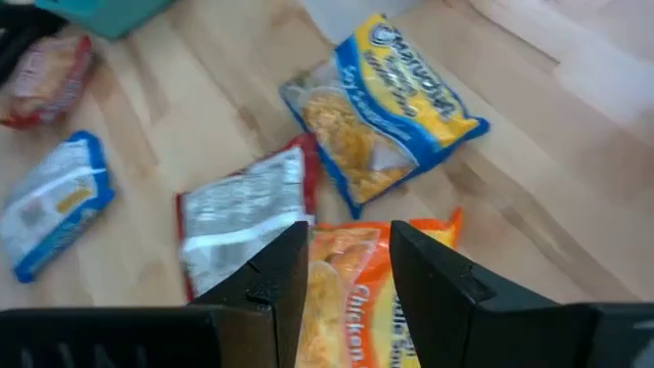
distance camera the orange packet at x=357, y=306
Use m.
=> 0.205 m
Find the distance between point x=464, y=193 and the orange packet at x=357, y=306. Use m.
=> 0.111 m
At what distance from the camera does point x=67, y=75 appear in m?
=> 0.399 m
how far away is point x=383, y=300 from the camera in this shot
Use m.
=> 0.201 m
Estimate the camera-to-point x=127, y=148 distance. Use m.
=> 0.370 m
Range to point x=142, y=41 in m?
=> 0.413 m
